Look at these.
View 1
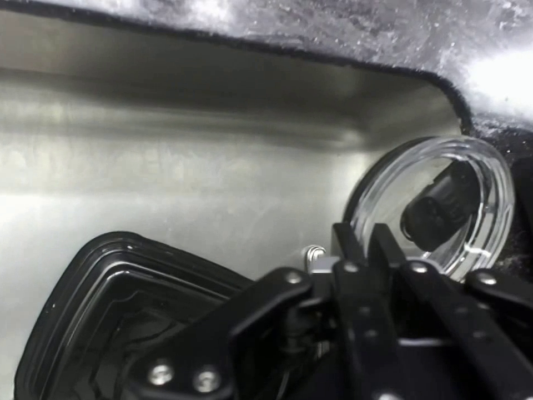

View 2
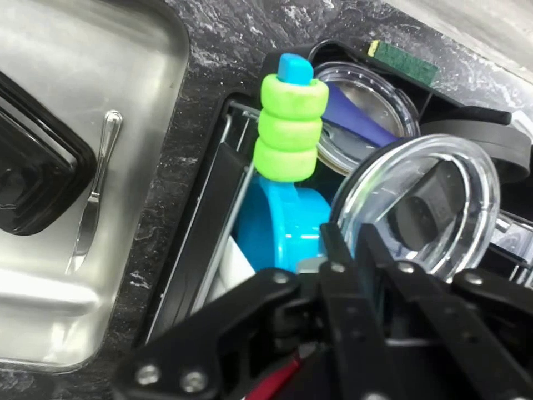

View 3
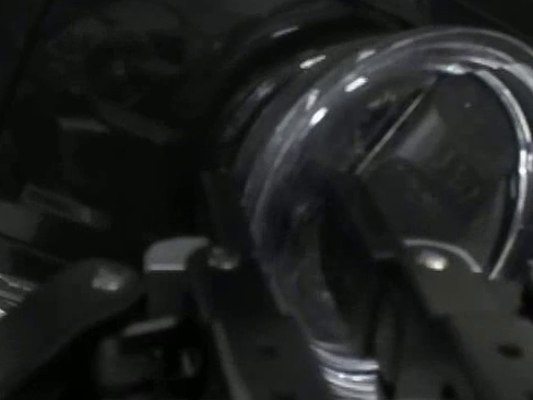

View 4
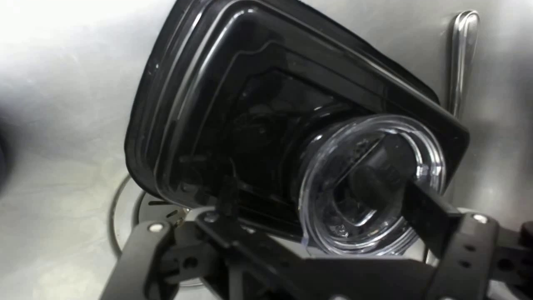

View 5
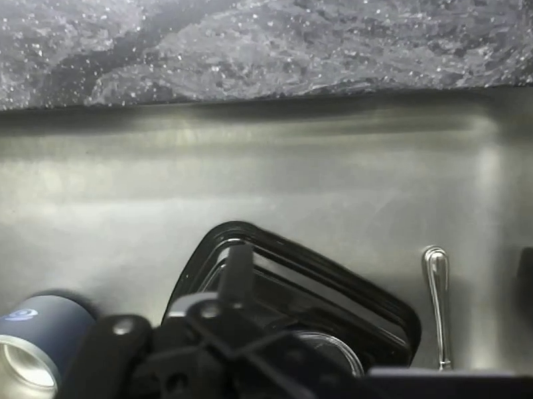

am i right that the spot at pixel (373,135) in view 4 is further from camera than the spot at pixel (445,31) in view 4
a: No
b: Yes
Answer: a
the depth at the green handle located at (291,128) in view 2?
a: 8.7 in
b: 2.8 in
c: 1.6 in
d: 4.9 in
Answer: a
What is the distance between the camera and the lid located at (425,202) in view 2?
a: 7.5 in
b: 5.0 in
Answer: a
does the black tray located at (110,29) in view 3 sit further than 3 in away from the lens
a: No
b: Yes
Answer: b
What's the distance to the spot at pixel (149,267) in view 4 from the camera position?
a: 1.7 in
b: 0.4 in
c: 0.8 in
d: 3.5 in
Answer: d
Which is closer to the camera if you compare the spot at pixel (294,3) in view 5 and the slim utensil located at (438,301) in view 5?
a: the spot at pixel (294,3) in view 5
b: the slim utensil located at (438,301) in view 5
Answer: a
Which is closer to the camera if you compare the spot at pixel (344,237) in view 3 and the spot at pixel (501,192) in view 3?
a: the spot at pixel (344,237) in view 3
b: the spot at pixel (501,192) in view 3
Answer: a
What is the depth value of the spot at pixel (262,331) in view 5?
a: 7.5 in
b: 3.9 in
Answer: b
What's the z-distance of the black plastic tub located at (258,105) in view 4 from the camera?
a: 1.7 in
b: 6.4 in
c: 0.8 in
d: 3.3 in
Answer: b
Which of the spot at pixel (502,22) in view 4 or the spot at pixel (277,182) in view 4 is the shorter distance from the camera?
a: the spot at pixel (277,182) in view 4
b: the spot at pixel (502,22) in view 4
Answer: a
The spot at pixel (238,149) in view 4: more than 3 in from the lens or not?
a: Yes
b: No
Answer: a
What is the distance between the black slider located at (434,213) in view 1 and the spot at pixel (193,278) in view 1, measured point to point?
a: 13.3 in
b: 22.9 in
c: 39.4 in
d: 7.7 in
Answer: d
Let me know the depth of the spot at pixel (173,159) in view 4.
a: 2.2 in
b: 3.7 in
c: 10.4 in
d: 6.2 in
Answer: d
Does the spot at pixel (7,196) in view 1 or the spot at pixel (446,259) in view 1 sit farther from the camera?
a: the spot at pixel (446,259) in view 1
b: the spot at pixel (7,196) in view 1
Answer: b
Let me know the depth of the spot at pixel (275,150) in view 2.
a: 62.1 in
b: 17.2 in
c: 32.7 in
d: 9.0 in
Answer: d
